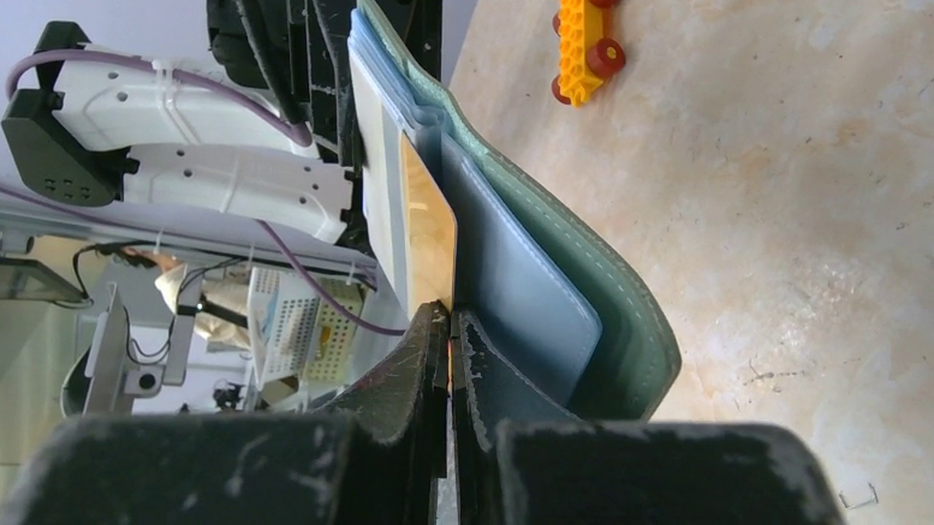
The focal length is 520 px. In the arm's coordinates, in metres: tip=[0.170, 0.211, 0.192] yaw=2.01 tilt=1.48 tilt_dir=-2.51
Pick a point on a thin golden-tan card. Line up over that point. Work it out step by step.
Thin golden-tan card: pixel (430, 228)
Going straight down, the gripper lands at: (840, 377)
Error right in the image ≈ 0.019 m (as if seen from straight overhead; perspective puts the point's pixel left of the landing spot)
Error up in the image ≈ 0.013 m
Image right, in the arm's axes = (cos(yaw), sin(yaw)) = (cos(2.01), sin(2.01)) = (-0.425, 0.905)
Image up, in the arm's axes = (-sin(yaw), cos(yaw)) = (-0.905, -0.425)
Move = error right × image right + error up × image up = 0.019 × (-0.425, 0.905) + 0.013 × (-0.905, -0.425) = (-0.020, 0.012) m
Target = tip + move = (0.170, 0.211) + (-0.020, 0.012) = (0.150, 0.223) m
Distance to move = √((-0.020)² + 0.012²) = 0.023 m
Already lined up (within 0.02 m)? 0.023 ≥ 0.02, so no
